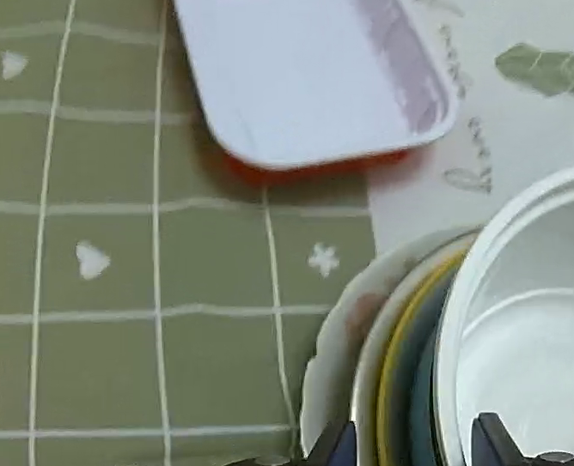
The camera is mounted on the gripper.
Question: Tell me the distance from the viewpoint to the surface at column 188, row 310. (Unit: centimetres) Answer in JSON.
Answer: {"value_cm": 23.7}

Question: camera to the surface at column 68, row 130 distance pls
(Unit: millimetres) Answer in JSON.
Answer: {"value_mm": 260}

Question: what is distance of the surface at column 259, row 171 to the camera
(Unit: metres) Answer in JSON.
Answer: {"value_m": 0.258}

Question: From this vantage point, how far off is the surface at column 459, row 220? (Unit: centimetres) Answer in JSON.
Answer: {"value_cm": 27.8}

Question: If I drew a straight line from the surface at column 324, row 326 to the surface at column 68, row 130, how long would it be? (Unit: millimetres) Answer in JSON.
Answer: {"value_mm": 135}

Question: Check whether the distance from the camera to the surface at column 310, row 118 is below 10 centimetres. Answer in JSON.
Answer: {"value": false}

